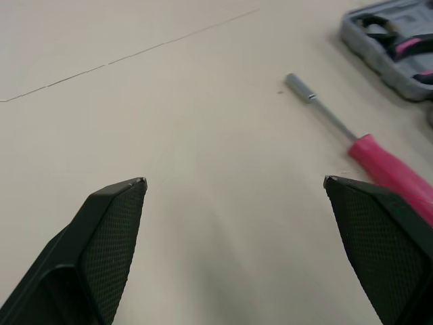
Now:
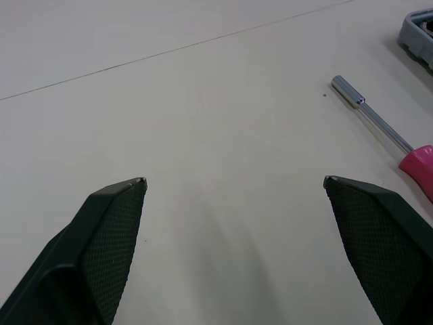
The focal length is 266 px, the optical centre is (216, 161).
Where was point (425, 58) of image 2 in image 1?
[362, 53]
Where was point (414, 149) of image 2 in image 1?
[358, 138]
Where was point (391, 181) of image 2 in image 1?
[342, 168]
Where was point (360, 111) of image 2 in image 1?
[312, 105]
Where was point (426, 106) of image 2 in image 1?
[366, 97]
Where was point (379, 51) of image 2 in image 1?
[323, 47]
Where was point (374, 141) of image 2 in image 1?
[326, 133]
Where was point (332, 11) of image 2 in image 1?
[279, 9]
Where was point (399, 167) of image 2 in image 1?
[348, 154]
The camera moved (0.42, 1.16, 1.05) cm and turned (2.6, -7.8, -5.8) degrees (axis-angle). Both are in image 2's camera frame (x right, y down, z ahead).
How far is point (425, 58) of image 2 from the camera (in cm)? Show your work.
Same point in image 1: (362, 53)
Lens distortion: small
Corrected for the turn = (362, 53) rotated by (-2.6, 7.8, 5.8) degrees = (421, 76)
Shift in y = 76 - 58 = 18 px
Pixels from centre = 76 - 161 = -85 px
Depth = (focal length × move down - pixels from centre × move ahead) / shift = (266 × 1.16 - (-85) × 1.05) / 18 = (308.56 - (-89.25)) / 18 = 397.81 / 18 = 22.1 cm
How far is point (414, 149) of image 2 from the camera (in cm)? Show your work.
Same point in image 1: (358, 138)
Lens distortion: small
Corrected for the turn = (358, 138) rotated by (-2.6, 7.8, 5.8) degrees = (409, 166)
Shift in y = 166 - 149 = 17 px
Pixels from centre = 166 - 161 = 5 px
Depth = (focal length × move down - pixels from centre × move ahead) / shift = (266 × 1.16 - 5 × 1.05) / 17 = (308.56 - 5.25) / 17 = 303.31 / 17 = 17.8 cm
